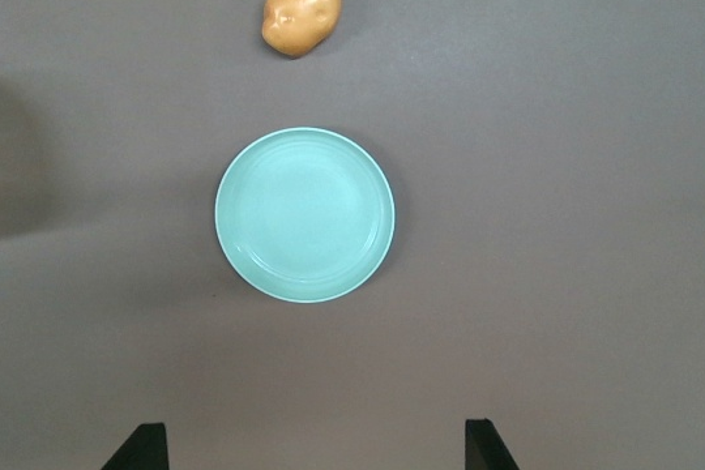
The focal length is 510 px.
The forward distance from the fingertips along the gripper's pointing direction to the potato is thirty-five centimetres.
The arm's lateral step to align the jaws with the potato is four centimetres left.
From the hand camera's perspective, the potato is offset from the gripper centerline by twenty-three centimetres up.
